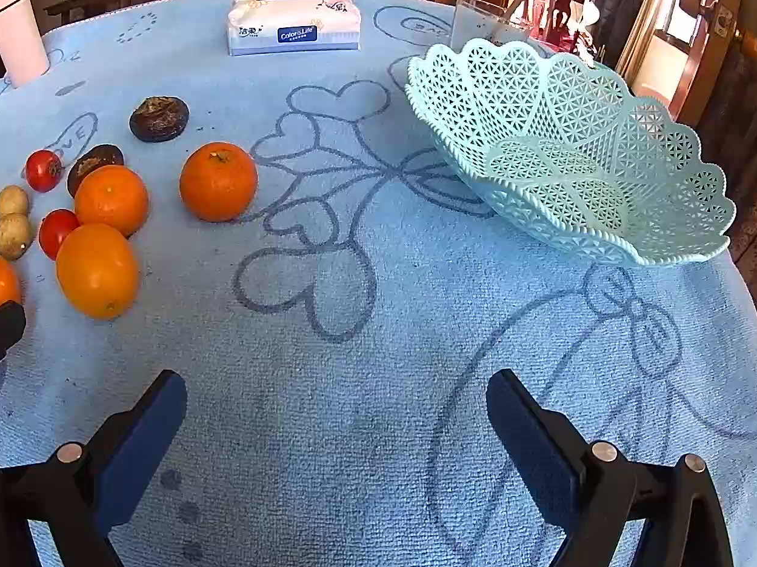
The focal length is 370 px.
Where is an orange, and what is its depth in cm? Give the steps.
Pixel: (216, 185)
Edge pixels: (195, 215), (240, 148)
Size in the image = sqrt((240 - 195)**2 + (215 - 148)**2) = 81 px
True size ~ 3.8 cm
Distance = focal length * true size / size in the image = 370 * 3.8 / 81 = 17.4 cm
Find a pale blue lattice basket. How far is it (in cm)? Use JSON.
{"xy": [590, 166], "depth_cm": 20.8}
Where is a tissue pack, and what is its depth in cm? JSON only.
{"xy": [307, 13], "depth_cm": 28.7}
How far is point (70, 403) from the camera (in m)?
0.117
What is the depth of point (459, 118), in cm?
22.0
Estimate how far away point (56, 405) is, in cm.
11.6
